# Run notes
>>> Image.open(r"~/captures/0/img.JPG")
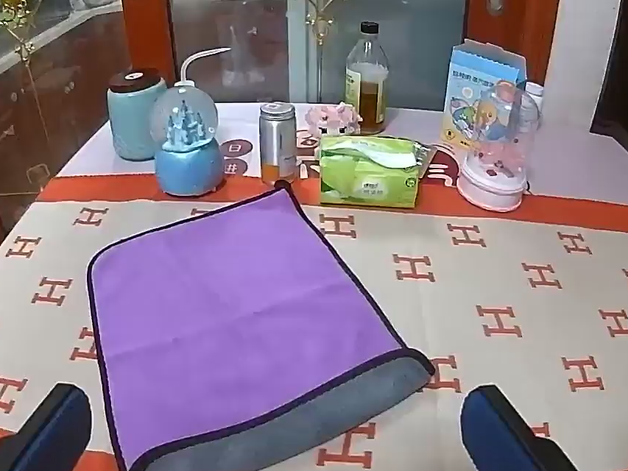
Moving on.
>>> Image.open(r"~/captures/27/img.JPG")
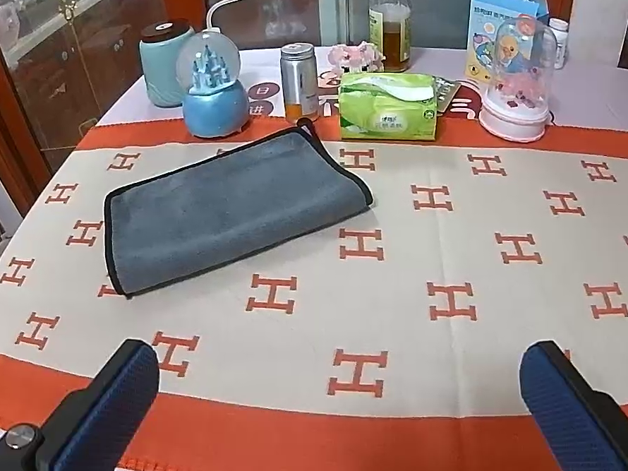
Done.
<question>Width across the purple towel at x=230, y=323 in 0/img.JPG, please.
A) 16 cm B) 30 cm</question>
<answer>B</answer>
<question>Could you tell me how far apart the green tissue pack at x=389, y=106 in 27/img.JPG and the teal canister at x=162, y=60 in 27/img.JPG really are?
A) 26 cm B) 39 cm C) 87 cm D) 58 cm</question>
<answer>B</answer>
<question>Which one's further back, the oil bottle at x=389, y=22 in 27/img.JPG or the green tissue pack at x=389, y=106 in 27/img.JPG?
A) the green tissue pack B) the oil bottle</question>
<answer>B</answer>
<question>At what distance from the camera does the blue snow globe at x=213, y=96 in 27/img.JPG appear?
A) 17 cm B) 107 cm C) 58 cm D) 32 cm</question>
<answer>C</answer>
